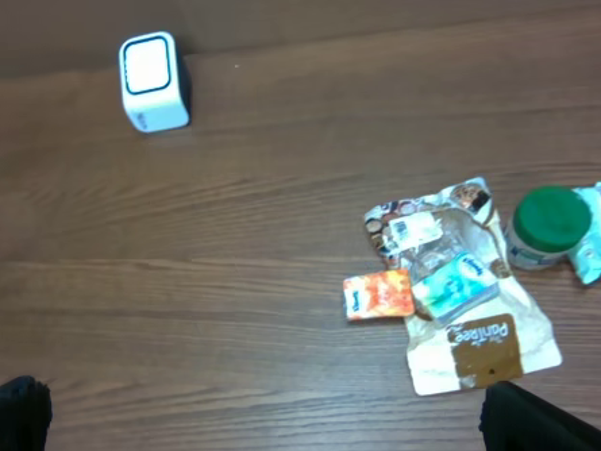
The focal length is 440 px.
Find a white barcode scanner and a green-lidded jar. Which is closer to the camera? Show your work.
White barcode scanner: at (153, 74), depth ≈ 64.9 cm
Green-lidded jar: at (550, 224), depth ≈ 43.0 cm
Compare the depths: 43.0 < 64.9
Closer to the camera: green-lidded jar
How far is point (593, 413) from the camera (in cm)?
43.0
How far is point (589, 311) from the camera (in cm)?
46.6
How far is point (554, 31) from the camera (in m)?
0.615
